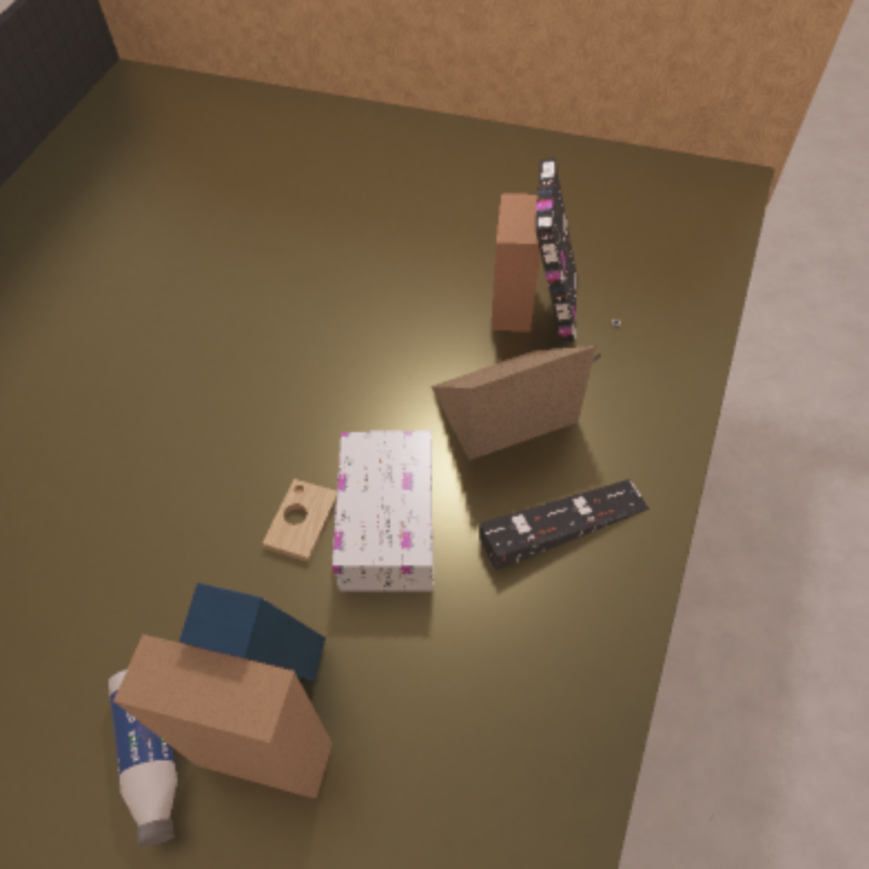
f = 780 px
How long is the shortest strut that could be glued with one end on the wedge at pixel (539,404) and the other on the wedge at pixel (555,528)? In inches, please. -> 3.5
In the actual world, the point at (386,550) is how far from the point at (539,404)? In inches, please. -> 9.1
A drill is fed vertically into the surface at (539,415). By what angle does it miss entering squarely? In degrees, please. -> 90
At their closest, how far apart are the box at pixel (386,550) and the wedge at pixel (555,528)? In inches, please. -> 1.9
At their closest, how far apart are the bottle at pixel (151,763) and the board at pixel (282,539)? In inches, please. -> 6.4
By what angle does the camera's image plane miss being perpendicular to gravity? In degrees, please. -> 35
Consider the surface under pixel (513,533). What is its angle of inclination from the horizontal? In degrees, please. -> 10
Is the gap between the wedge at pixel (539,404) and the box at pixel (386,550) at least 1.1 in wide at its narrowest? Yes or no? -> Yes
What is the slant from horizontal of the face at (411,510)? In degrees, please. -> 0
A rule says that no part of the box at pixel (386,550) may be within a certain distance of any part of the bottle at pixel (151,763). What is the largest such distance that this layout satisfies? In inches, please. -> 7.4
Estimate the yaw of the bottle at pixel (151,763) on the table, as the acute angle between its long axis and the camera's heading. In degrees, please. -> 17
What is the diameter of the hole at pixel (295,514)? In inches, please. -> 1.0
